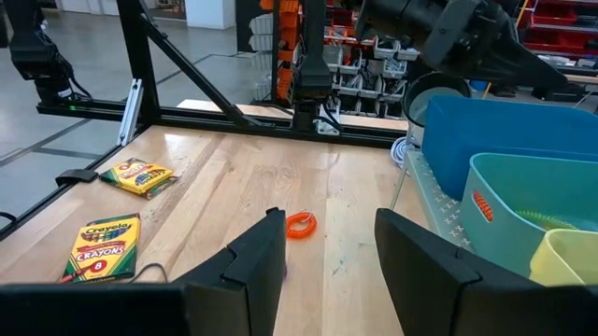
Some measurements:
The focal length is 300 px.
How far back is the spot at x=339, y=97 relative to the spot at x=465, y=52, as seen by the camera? 2.020 meters, approximately.
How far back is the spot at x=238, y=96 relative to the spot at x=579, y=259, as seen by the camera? 2.802 meters, approximately.
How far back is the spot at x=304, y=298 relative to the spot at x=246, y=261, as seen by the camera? 0.283 meters, approximately.
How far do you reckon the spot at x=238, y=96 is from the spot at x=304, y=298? Around 2.833 meters.
